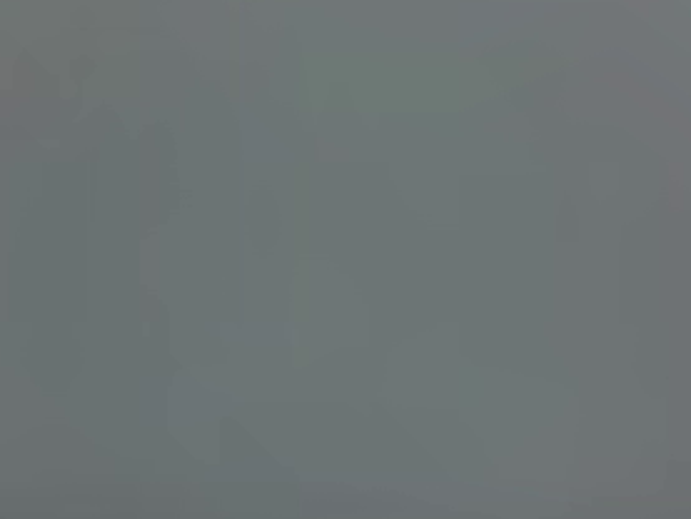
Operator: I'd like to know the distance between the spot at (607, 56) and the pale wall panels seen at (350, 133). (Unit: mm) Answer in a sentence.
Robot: Between the spot at (607, 56) and the pale wall panels seen at (350, 133), the distance is 94 mm.
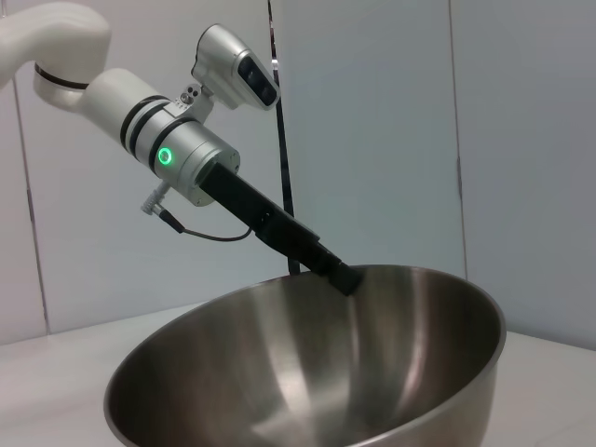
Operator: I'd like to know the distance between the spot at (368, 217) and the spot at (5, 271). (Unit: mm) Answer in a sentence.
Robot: Between the spot at (368, 217) and the spot at (5, 271), the distance is 515 mm.
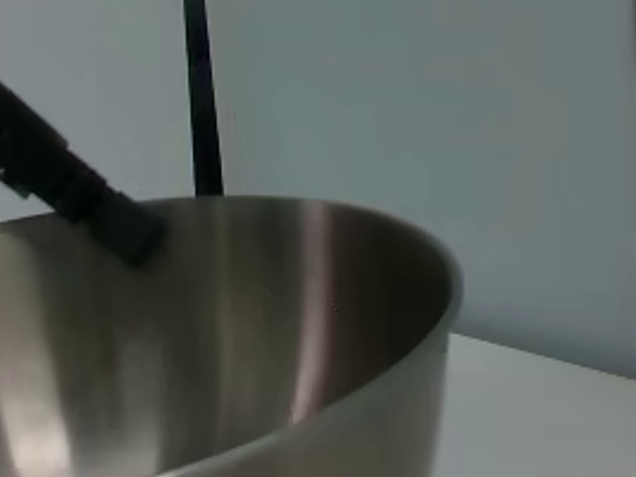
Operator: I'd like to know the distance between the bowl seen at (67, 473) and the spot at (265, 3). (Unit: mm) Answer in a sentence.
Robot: Between the bowl seen at (67, 473) and the spot at (265, 3), the distance is 499 mm.
